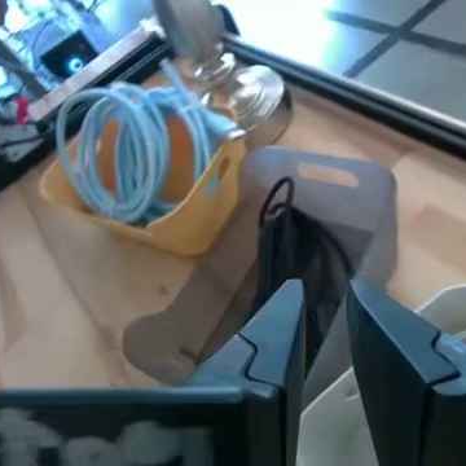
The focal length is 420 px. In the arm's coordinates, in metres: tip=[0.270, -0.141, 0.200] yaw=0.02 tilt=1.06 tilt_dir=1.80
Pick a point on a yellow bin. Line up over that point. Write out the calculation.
Yellow bin: pixel (183, 232)
Where the gripper would land: (427, 454)
Error right in the image ≈ -0.171 m
Error up in the image ≈ 0.174 m
Image right, in the arm's axes = (cos(yaw), sin(yaw)) = (cos(0.02), sin(0.02)) = (1.000, 0.020)
Image up, in the arm's axes = (-sin(yaw), cos(yaw)) = (-0.020, 1.000)
Move = error right * image right + error up * image up = -0.171 * (1.000, 0.020) + 0.174 * (-0.020, 1.000) = (-0.174, 0.171) m
Goal = tip + move = (0.270, -0.141) + (-0.174, 0.171) = (0.096, 0.030) m
Length of the move = sqrt((-0.174)^2 + 0.171^2) = 0.244 m
Already lined up (within 0.02 m)? 0.244 >= 0.02, so no
